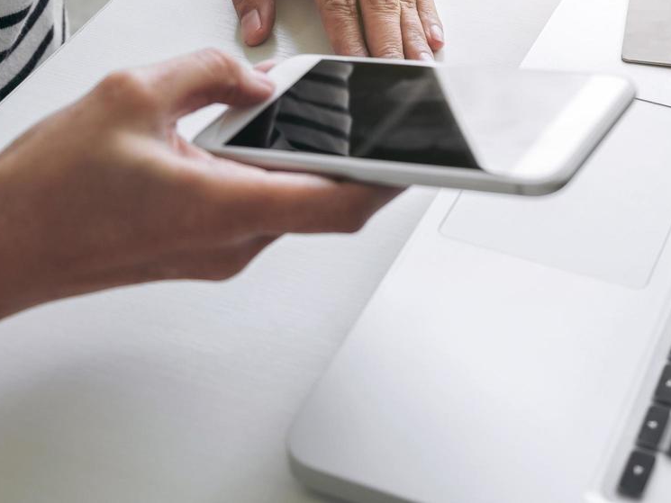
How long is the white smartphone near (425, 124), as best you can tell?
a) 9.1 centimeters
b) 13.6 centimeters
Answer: b
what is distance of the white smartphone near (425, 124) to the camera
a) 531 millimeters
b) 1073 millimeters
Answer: a
